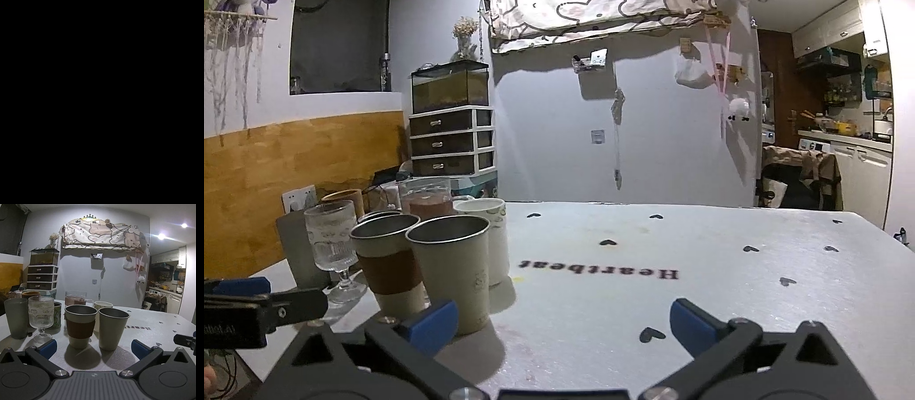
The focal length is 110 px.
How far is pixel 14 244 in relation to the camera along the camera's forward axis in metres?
1.067

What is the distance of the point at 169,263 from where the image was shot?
2.544 m

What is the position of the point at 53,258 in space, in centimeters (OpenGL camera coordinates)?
(-49.4, 50.0, -114.3)

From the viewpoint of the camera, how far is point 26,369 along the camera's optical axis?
0.165 feet

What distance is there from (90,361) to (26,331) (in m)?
0.219

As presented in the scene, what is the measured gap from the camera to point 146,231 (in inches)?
48.67

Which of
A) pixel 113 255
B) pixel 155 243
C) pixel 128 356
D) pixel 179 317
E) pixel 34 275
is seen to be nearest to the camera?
pixel 128 356

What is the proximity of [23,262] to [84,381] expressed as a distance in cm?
172.3

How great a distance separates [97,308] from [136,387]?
32.8 cm

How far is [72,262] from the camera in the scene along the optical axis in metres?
1.327

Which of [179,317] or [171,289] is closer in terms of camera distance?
[179,317]

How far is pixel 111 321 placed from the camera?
0.874 ft

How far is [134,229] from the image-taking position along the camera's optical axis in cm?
120.1

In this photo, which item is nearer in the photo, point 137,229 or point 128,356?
point 128,356

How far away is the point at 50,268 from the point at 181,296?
7.693 ft

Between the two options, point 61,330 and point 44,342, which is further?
point 61,330

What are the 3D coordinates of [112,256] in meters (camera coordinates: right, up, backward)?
(0.179, 0.566, -1.320)

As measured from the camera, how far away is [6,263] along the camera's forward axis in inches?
36.57

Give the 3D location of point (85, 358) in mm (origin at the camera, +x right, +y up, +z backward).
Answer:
(-30, -137, -251)

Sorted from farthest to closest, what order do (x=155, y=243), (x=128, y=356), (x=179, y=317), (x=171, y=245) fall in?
(x=155, y=243)
(x=171, y=245)
(x=179, y=317)
(x=128, y=356)

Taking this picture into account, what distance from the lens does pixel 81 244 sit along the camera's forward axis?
1238 mm

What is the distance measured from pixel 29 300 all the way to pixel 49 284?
99.3 centimetres

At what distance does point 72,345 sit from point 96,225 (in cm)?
144.6
